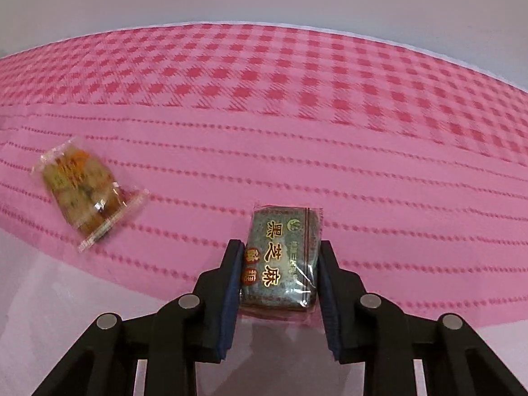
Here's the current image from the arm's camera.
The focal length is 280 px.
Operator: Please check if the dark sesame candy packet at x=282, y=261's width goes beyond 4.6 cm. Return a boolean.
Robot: false
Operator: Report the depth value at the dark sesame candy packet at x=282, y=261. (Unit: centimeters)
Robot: 10.5 cm
